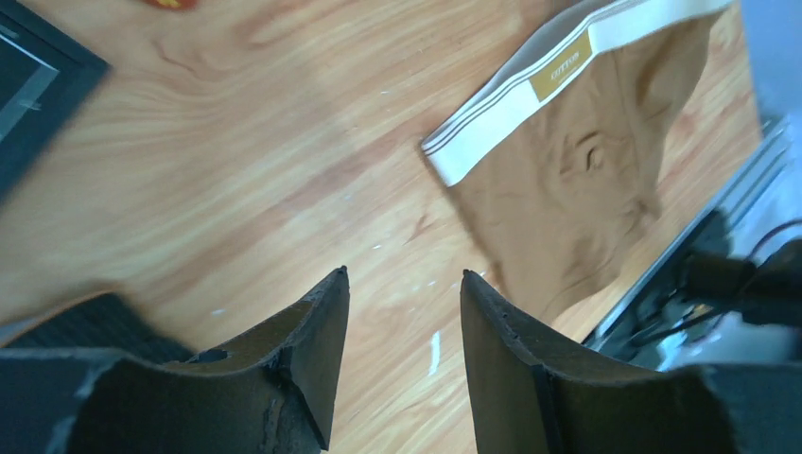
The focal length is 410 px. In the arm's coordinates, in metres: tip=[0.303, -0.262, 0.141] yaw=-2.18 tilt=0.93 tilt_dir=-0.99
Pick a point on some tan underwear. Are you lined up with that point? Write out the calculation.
Tan underwear: pixel (552, 191)
Going straight down, the gripper lands at: (316, 247)
Error right in the image ≈ 0.209 m
Error up in the image ≈ 0.042 m
Image right, in the arm's axes = (cos(yaw), sin(yaw)) = (cos(-2.18), sin(-2.18)) = (-0.572, -0.820)
Image up, in the arm's axes = (-sin(yaw), cos(yaw)) = (0.820, -0.572)
Move = error right * image right + error up * image up = 0.209 * (-0.572, -0.820) + 0.042 * (0.820, -0.572) = (-0.085, -0.195) m
New position = tip + move = (0.303, -0.262) + (-0.085, -0.195) = (0.218, -0.457) m
Length of the move = sqrt((-0.085)^2 + (-0.195)^2) = 0.213 m
Lined up (within 0.02 m)? 0.213 >= 0.02, so no
